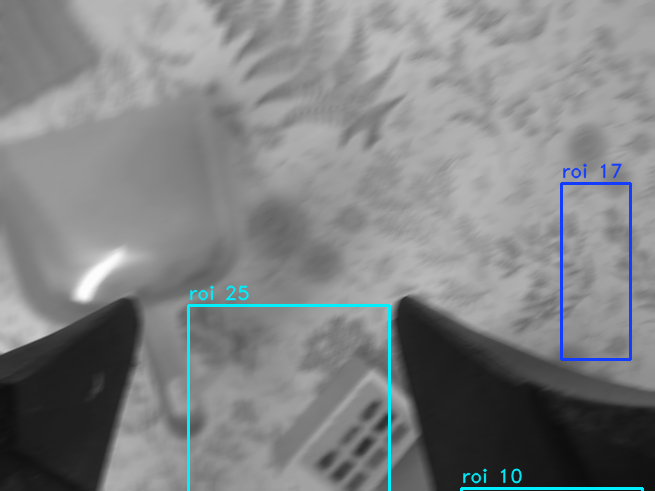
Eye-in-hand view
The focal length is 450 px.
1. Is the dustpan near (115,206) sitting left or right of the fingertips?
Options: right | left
left
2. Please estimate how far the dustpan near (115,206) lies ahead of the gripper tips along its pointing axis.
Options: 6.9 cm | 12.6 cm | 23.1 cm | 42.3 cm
12.6 cm
